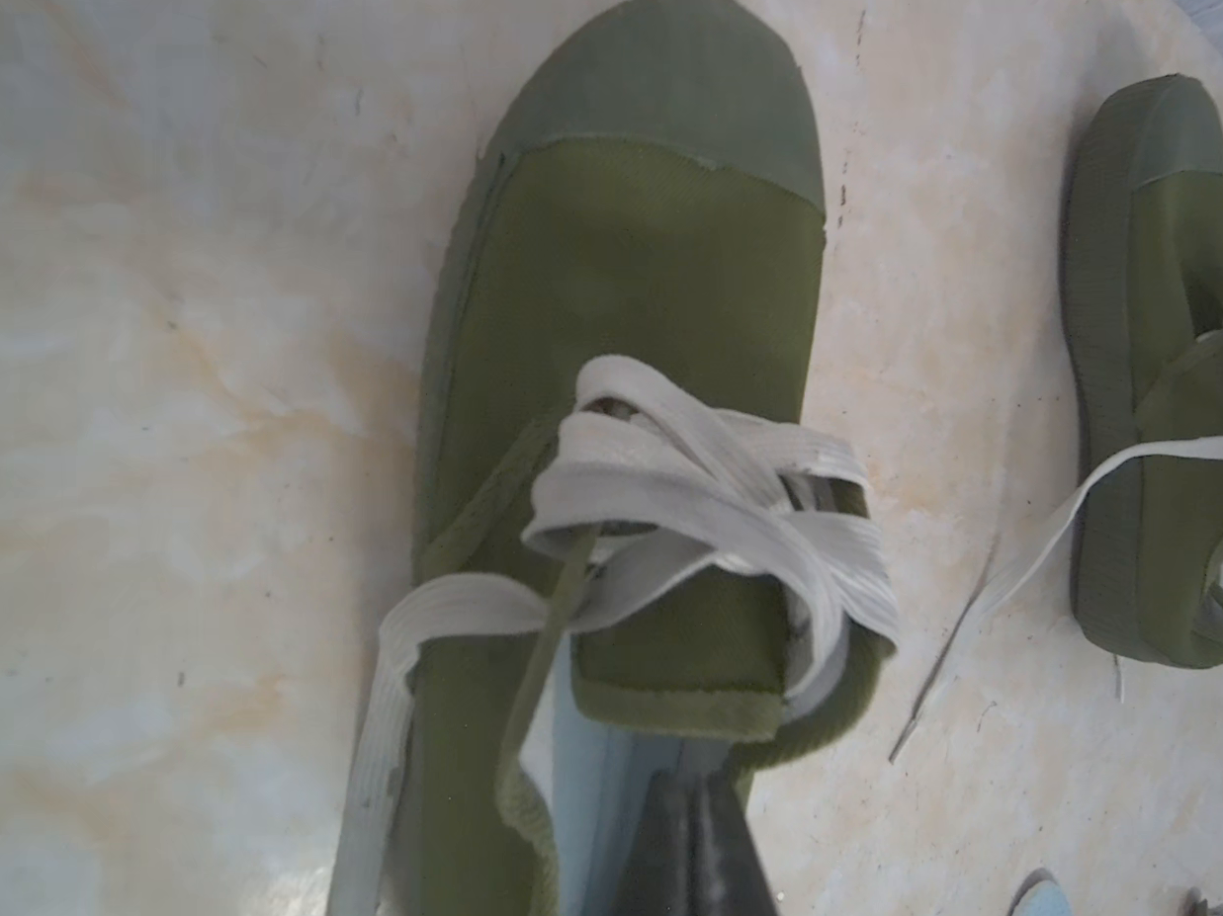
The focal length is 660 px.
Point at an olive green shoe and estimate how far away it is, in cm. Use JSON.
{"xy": [1183, 374], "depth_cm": 27.4}
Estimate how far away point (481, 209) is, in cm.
13.9
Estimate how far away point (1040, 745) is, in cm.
35.2
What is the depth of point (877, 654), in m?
0.127
